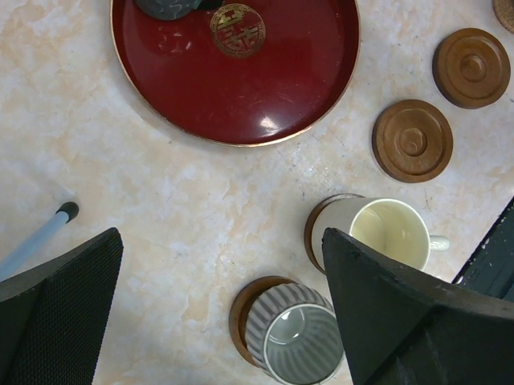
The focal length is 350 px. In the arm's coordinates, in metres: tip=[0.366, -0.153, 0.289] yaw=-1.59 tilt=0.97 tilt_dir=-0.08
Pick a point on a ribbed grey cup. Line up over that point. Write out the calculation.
Ribbed grey cup: at (297, 358)
Going straight down, the gripper lands at: (201, 231)
Error right in the picture ≈ 0.109 m
Error up in the picture ≈ -0.142 m
Picture right, in the arm's axes = (cos(yaw), sin(yaw)) = (cos(-1.59), sin(-1.59)) = (-0.019, -1.000)
Picture up, in the arm's axes = (-sin(yaw), cos(yaw)) = (1.000, -0.019)
Move = error right * picture right + error up * picture up = 0.109 * (-0.019, -1.000) + (-0.142) * (1.000, -0.019) = (-0.144, -0.106) m
Goal = tip + move = (0.366, -0.153) + (-0.144, -0.106) = (0.222, -0.259) m
Length of the move = sqrt((-0.144)^2 + (-0.106)^2) = 0.179 m
Lined up to begin with (within 0.02 m)? 0.179 >= 0.02, so no
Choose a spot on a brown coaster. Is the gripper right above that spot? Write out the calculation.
Brown coaster: at (410, 132)
Going straight down, the gripper lands at: (201, 231)
Error right in the picture ≈ 0.274 m
Error up in the picture ≈ 0.130 m
Picture right, in the arm's axes = (cos(yaw), sin(yaw)) = (cos(-1.59), sin(-1.59)) = (-0.019, -1.000)
Picture up, in the arm's axes = (-sin(yaw), cos(yaw)) = (1.000, -0.019)
Move = error right * picture right + error up * picture up = 0.274 * (-0.019, -1.000) + 0.130 * (1.000, -0.019) = (0.125, -0.276) m
Goal = tip + move = (0.366, -0.153) + (0.125, -0.276) = (0.491, -0.429) m
Length of the move = sqrt(0.125^2 + (-0.276)^2) = 0.303 m
Lined up (within 0.02 m)? 0.303 >= 0.02, so no
